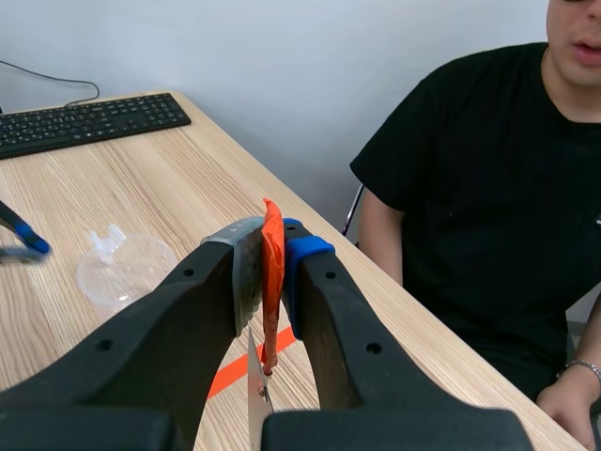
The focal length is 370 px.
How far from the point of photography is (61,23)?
755mm

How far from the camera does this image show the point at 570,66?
0.430 metres

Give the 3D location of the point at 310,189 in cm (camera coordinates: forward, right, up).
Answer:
(102.2, 1.1, 9.5)

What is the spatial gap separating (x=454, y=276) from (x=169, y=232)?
1.537 feet

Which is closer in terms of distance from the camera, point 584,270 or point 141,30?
point 584,270

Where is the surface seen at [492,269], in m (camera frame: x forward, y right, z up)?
(0.603, 0.307, -0.075)

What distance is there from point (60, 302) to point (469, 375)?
49.6 cm

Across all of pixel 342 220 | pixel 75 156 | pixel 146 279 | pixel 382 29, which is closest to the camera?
pixel 146 279

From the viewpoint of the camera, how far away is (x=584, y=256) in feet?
1.818

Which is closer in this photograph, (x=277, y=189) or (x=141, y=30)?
(x=277, y=189)

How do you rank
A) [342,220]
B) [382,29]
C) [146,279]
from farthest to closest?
[342,220]
[382,29]
[146,279]

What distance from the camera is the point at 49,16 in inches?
29.36

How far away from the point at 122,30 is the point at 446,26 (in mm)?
669

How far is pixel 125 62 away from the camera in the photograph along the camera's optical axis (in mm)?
805

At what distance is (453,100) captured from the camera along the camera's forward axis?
1.866 ft

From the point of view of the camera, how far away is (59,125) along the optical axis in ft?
2.123

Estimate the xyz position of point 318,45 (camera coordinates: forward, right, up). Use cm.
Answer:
(77.1, 2.6, 37.5)

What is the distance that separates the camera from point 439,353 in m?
0.461

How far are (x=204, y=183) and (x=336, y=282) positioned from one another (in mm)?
575

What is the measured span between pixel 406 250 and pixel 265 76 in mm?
487

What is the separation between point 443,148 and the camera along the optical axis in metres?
0.584

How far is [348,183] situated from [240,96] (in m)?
0.361

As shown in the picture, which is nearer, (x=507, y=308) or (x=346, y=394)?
(x=346, y=394)
